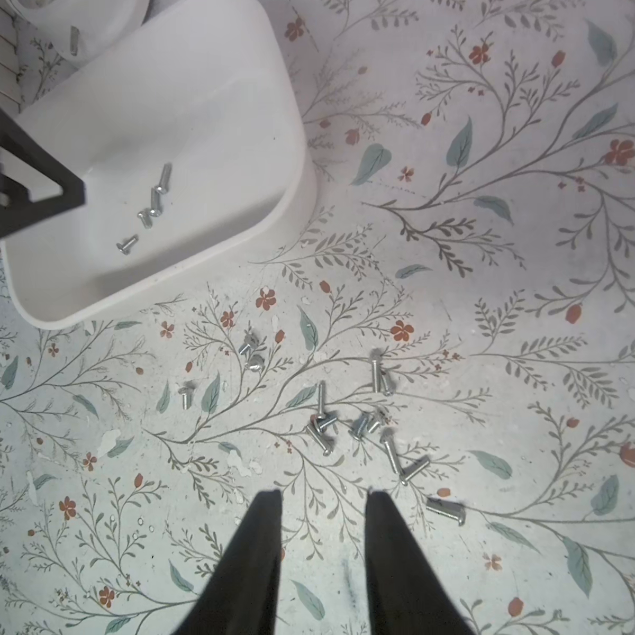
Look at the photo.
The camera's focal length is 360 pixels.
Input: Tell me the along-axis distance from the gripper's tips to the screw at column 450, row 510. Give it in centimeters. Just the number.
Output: 8.7
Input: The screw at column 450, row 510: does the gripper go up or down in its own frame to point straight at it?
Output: down
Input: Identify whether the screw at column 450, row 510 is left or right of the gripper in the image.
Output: right
